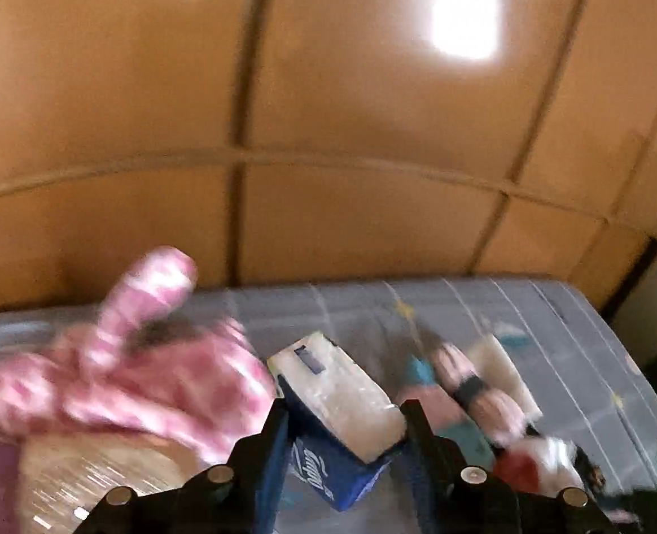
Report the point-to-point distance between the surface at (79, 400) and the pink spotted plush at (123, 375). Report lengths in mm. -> 34 mm
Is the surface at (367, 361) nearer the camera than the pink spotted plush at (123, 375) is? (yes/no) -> no
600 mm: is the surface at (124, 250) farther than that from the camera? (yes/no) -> no
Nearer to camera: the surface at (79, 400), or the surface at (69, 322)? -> the surface at (79, 400)
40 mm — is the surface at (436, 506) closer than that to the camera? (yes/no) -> no
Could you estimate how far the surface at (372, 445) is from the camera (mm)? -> 92 mm
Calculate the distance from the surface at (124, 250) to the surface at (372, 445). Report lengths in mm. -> 369 mm
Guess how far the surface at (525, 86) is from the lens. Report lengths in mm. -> 365 mm
